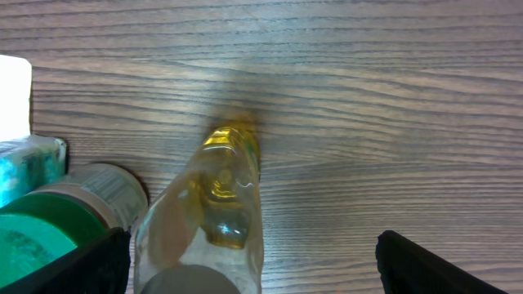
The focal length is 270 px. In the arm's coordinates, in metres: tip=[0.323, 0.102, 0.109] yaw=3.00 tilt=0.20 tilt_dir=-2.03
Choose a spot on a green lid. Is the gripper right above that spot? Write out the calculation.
Green lid: at (50, 225)
Spot straight below the gripper: (250, 155)
Error right in the picture ≈ -0.099 m
Error up in the picture ≈ -0.011 m
Picture right, in the arm's axes = (cos(yaw), sin(yaw)) = (cos(3.00), sin(3.00)) = (-0.990, 0.141)
Picture up, in the arm's axes = (-sin(yaw), cos(yaw)) = (-0.141, -0.990)
Move = error right * picture right + error up * picture up = -0.099 * (-0.990, 0.141) + (-0.011) * (-0.141, -0.990) = (0.100, -0.003) m
New position = tip + move = (0.323, 0.102) + (0.100, -0.003) = (0.423, 0.099) m
Length of the move = sqrt(0.100^2 + (-0.003)^2) = 0.100 m
Lined up (within 0.02 m)? 0.100 >= 0.02, so no
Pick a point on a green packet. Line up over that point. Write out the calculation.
Green packet: at (33, 153)
Spot straight below the gripper: (250, 155)
Error right in the picture ≈ -0.143 m
Error up in the picture ≈ 0.011 m
Picture right, in the arm's axes = (cos(yaw), sin(yaw)) = (cos(3.00), sin(3.00)) = (-0.990, 0.141)
Picture up, in the arm's axes = (-sin(yaw), cos(yaw)) = (-0.141, -0.990)
Move = error right * picture right + error up * picture up = -0.143 * (-0.990, 0.141) + 0.011 * (-0.141, -0.990) = (0.140, -0.031) m
New position = tip + move = (0.323, 0.102) + (0.140, -0.031) = (0.463, 0.071) m
Length of the move = sqrt(0.140^2 + (-0.031)^2) = 0.143 m
Lined up before moving (within 0.02 m)? 0.143 >= 0.02, so no
